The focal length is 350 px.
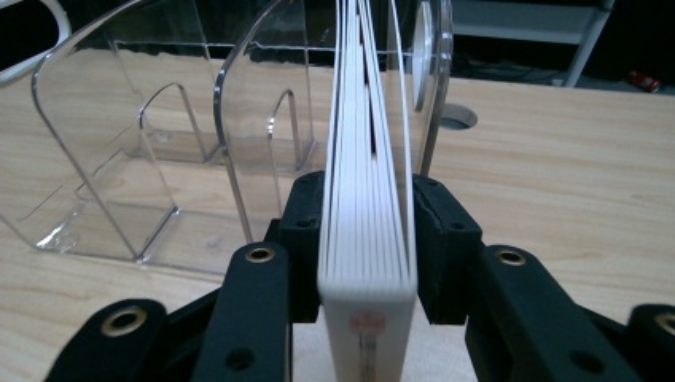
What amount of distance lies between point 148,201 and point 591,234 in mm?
288

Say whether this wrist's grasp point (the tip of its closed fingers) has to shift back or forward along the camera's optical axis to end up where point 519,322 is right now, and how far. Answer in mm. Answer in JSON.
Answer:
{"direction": "back", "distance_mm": 56}

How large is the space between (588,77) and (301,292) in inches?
89.56

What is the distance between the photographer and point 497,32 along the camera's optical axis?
1488mm

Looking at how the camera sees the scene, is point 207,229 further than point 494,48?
No

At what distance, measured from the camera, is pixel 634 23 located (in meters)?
1.63

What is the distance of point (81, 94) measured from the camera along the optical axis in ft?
0.53

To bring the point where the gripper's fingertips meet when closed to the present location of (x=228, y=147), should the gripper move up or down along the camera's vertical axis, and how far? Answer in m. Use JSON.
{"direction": "up", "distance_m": 0.026}

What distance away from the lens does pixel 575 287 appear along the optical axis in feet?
0.66

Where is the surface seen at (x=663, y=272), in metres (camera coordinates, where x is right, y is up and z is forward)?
(0.196, -0.048, 0.206)

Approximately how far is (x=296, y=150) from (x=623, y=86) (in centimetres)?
220.6

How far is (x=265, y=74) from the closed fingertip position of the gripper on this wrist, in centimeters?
10.1

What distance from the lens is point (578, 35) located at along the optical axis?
145.9cm

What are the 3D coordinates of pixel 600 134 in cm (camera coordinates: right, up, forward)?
(23.9, 5.2, 30.9)

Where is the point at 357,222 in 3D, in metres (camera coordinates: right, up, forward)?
(0.005, -0.007, 0.079)

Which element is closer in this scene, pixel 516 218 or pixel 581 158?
pixel 516 218

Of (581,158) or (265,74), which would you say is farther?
(581,158)

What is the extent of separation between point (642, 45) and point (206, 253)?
229.6 cm

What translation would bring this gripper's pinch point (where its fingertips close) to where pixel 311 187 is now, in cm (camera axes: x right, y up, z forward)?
(-1.6, 1.0, -1.6)

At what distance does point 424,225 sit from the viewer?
0.284 feet

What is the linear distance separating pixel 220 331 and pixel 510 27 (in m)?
1.77

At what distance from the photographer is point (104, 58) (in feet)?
0.56

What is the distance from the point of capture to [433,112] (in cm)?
11.6

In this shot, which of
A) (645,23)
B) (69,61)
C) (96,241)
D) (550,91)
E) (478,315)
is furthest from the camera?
(645,23)

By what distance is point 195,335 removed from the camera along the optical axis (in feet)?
0.22

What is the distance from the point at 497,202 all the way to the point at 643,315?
0.20m

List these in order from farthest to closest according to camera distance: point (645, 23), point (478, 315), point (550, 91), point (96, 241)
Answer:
point (645, 23)
point (550, 91)
point (96, 241)
point (478, 315)
